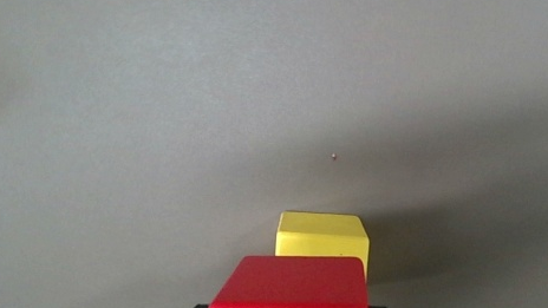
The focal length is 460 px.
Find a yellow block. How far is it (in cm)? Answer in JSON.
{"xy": [306, 234], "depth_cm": 24.9}
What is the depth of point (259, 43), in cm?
27.7
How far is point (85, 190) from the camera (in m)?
0.286
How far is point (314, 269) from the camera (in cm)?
17.6
